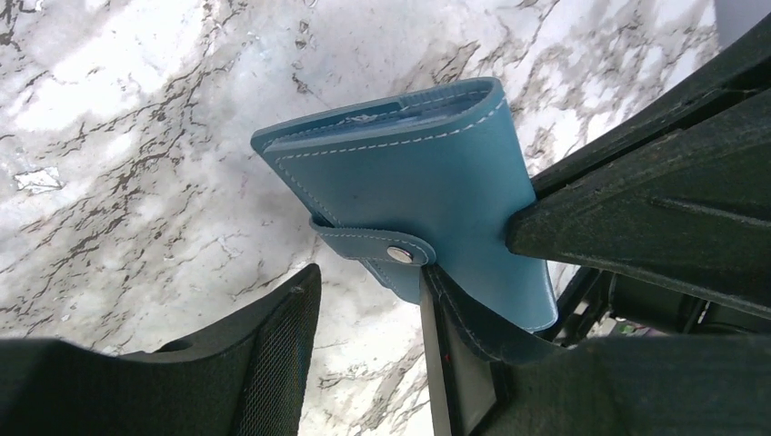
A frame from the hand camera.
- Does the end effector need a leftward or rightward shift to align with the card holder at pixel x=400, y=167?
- Easy: right.
